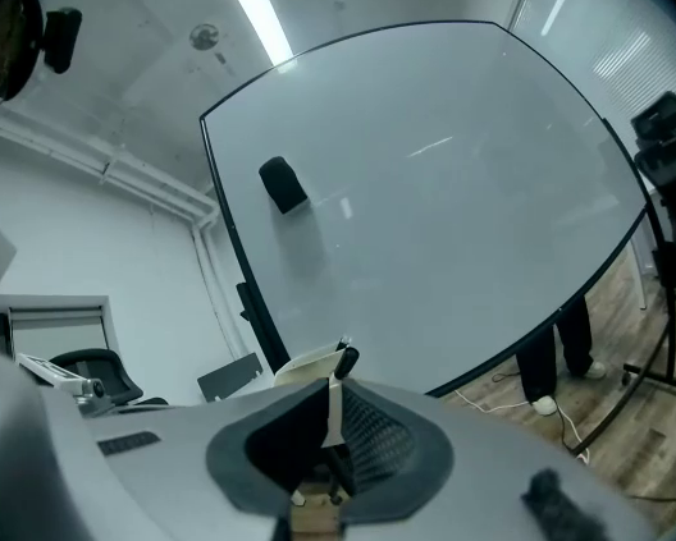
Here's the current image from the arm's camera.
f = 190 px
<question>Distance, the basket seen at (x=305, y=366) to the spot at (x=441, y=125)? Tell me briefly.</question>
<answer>It's about 49.2 cm.</answer>
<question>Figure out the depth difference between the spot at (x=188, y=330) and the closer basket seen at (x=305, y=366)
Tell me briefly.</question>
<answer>Roughly 121.2 cm.</answer>
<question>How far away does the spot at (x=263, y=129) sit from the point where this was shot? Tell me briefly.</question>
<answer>It's 37.6 cm away.</answer>
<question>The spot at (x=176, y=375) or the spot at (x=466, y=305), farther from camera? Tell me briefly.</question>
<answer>The spot at (x=176, y=375) is the farther one.</answer>
